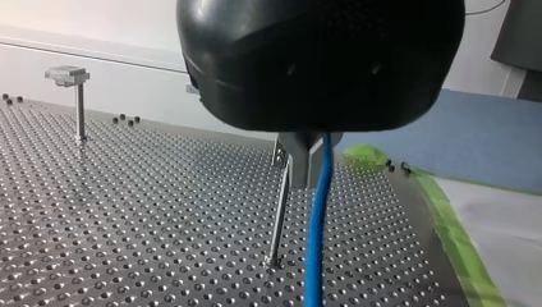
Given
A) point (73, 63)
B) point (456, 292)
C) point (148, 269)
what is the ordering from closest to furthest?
1. point (148, 269)
2. point (456, 292)
3. point (73, 63)

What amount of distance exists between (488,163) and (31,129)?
0.889 m

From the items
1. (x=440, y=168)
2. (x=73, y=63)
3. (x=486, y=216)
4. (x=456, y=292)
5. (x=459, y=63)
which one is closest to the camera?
(x=456, y=292)

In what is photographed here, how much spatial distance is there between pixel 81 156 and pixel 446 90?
1.008m

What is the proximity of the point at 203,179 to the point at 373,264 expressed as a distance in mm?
263

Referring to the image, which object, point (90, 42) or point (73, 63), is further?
point (90, 42)

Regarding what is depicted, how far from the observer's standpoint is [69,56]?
1203 mm

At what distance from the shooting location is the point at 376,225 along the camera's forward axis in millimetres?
503

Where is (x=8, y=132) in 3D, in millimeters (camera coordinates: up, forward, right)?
(52, 608, -418)

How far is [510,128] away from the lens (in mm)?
988

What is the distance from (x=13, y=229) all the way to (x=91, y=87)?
96.4 cm

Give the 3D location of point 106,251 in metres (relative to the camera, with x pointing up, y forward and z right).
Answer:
(-0.082, 0.371, -0.161)

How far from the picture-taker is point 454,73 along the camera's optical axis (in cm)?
132.6

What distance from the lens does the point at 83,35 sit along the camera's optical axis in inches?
56.61

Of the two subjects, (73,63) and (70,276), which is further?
(73,63)

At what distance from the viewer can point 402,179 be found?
26.62 inches

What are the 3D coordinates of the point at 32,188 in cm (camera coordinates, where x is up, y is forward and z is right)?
(-2.7, 46.0, -28.6)

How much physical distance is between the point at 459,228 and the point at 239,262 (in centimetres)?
32.4

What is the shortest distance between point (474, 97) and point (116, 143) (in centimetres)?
98.1

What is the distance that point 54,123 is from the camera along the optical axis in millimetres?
677

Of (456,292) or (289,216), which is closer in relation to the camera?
(456,292)

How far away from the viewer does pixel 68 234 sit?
0.387 metres

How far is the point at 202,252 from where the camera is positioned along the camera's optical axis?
1.293 feet
